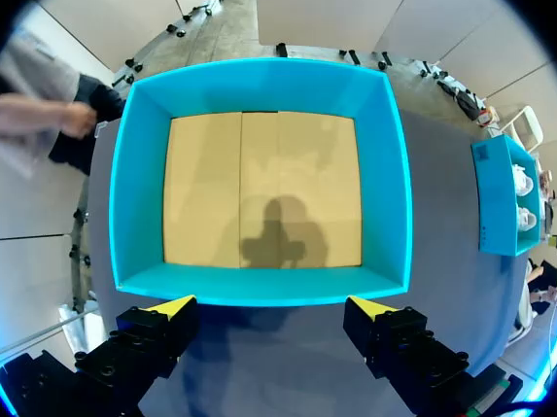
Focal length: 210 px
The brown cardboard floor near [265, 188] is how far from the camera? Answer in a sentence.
Looking through the camera, the brown cardboard floor near [265, 188] is about 342 millimetres away.
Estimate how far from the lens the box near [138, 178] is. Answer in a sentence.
In camera coordinates, the box near [138, 178] has a depth of 255 millimetres.
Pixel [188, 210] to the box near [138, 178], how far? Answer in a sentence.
The estimated distance from the box near [138, 178] to pixel [188, 210] is 107 millimetres.
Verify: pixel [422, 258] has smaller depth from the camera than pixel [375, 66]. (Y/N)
Y
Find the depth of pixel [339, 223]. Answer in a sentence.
Pixel [339, 223] is at a depth of 343 millimetres.
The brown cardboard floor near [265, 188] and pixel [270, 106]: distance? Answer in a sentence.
A straight line from the brown cardboard floor near [265, 188] to pixel [270, 106] would be 147 millimetres long.
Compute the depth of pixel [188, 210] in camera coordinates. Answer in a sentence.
The scene depth at pixel [188, 210] is 334 millimetres.
